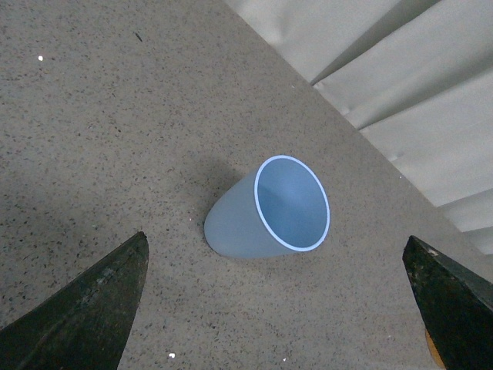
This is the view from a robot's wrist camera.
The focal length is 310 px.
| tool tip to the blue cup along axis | 6.7 inches. |
